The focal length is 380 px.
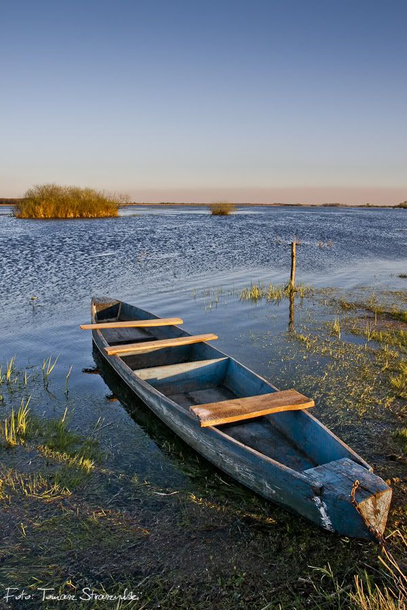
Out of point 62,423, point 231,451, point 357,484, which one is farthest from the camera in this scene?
point 62,423

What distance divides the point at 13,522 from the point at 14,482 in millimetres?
641

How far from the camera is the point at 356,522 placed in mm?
3363

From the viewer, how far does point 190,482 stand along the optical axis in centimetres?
464

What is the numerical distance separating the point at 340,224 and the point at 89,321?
155 ft

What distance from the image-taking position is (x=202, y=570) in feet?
11.2

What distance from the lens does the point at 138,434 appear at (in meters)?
5.74

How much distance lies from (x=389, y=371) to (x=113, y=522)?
19.2ft

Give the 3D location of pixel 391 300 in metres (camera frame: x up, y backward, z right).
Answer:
(0.15, -13.27, 6.47)

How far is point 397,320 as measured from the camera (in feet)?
36.1

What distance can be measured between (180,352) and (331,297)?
794cm

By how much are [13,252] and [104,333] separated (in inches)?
630

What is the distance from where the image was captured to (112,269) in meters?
18.9

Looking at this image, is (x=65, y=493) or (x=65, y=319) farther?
(x=65, y=319)

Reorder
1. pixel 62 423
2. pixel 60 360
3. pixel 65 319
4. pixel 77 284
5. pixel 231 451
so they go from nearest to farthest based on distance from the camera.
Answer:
pixel 231 451 → pixel 62 423 → pixel 60 360 → pixel 65 319 → pixel 77 284

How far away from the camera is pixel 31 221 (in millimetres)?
43000

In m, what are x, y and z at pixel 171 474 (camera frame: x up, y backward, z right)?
(-2.12, -4.79, -0.39)

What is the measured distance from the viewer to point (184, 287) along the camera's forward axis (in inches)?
604

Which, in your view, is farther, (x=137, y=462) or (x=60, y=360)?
(x=60, y=360)

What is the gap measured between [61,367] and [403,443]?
633 centimetres

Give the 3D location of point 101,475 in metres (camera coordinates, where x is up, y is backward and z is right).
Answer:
(-2.09, -4.70, -1.25)

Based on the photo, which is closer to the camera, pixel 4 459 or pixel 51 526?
pixel 51 526

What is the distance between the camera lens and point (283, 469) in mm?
3773
